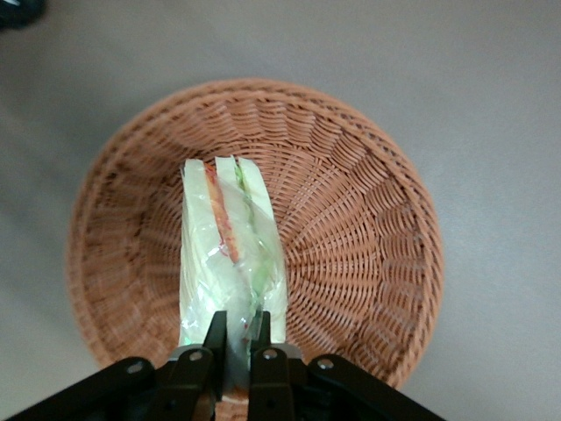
Say the depth of the spot at pixel (364, 14). (Unit: mm)

approximately 279mm

please estimate depth for the spot at pixel (377, 72)
(Unit: mm)

approximately 285mm

The spot at pixel (61, 59) and the spot at pixel (188, 403): which one is nearer to the camera?

the spot at pixel (188, 403)

